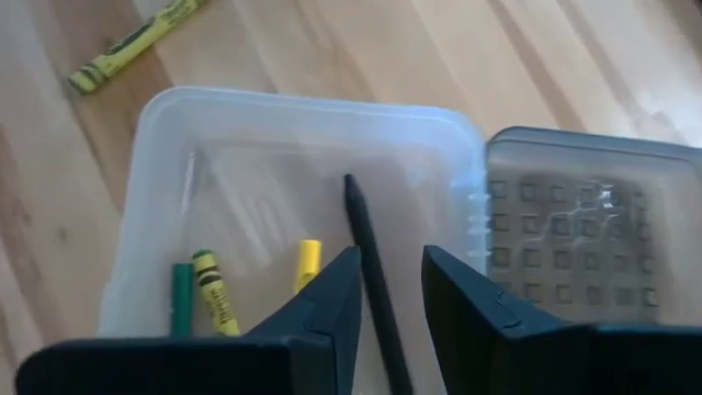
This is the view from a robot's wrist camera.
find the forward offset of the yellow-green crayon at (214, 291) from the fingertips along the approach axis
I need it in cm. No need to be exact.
3 cm.

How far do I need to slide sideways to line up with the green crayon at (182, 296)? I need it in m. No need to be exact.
Left by 0.08 m.

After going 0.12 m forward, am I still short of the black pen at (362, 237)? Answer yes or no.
No.

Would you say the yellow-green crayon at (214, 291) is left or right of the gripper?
Left.

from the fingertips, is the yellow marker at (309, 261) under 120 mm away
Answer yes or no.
Yes.

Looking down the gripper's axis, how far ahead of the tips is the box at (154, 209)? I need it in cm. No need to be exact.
4 cm.

